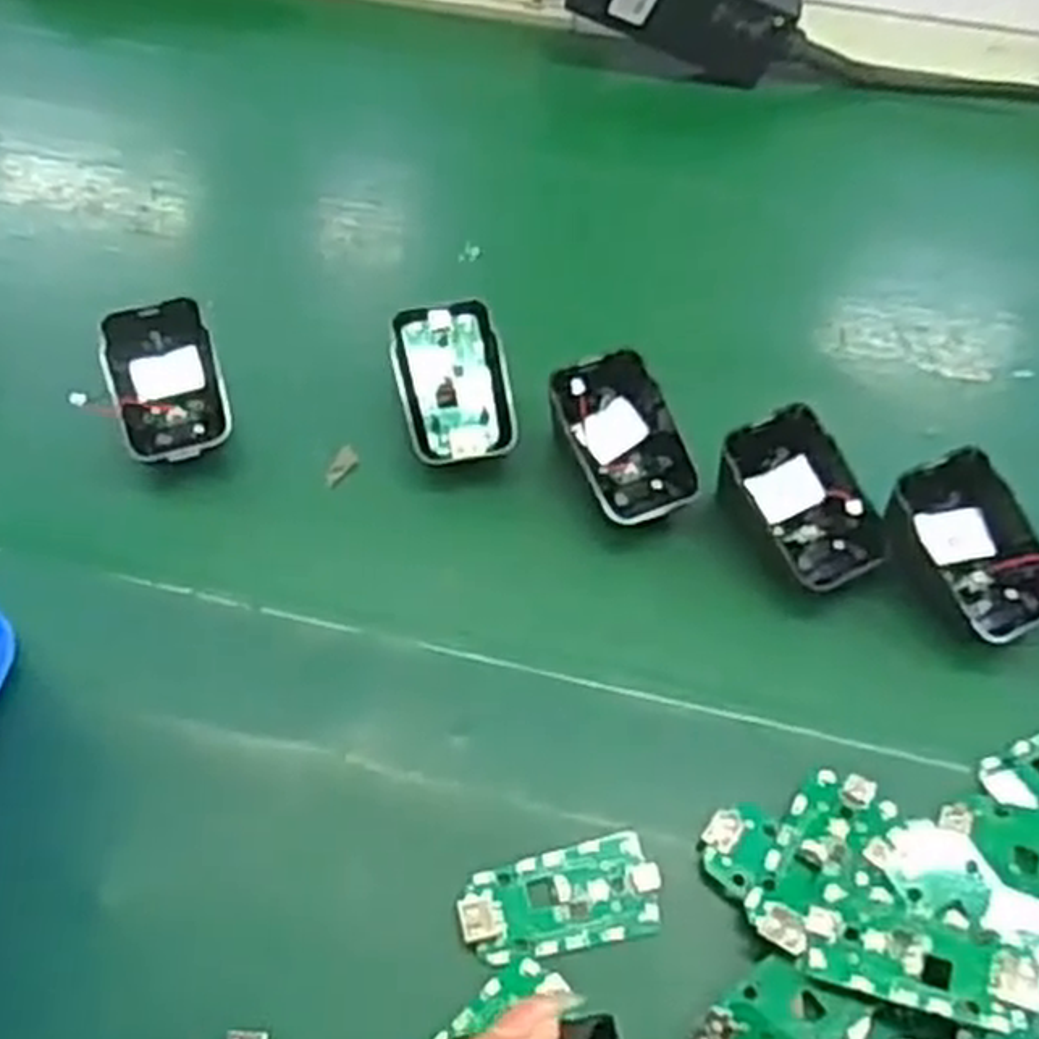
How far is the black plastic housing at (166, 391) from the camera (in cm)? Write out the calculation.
Edge pixels: (140, 306), (186, 461)
Physical size ≈ 6.8 cm
Apparent size = √((186 − 140)² + (461 − 306)²) = 162 px
Focal length ≈ 1190 px
Distance = focal length × physical size / apparent size = 1190 × 6.8 / 162 = 50.0 cm
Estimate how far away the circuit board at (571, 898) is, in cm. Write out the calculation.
Edge pixels: (458, 932), (660, 875)
Physical size ≈ 6.8 cm
Apparent size = √((660 − 458)² + (932 − 875)²) = 210 px
Distance = focal length × physical size / apparent size = 1190 × 6.8 / 210 = 38.5 cm
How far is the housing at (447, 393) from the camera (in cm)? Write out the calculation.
Edge pixels: (437, 305), (469, 462)
Physical size ≈ 6.7 cm
Apparent size = √((469 − 437)² + (462 − 305)²) = 160 px
Distance = focal length × physical size / apparent size = 1190 × 6.7 / 160 = 49.8 cm
